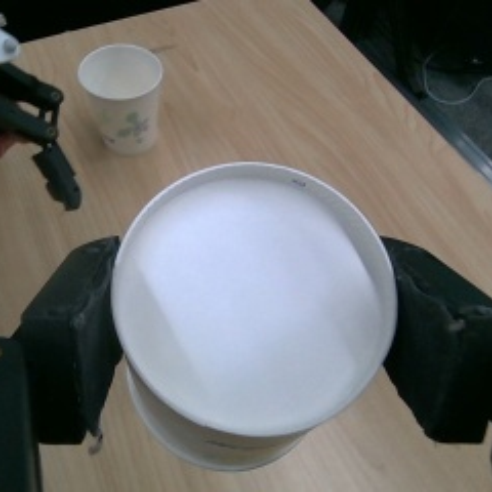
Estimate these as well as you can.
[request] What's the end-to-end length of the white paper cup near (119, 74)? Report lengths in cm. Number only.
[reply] 9.6
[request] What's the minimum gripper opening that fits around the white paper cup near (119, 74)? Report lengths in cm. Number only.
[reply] 5.7
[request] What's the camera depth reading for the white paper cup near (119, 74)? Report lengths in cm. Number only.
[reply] 42.1
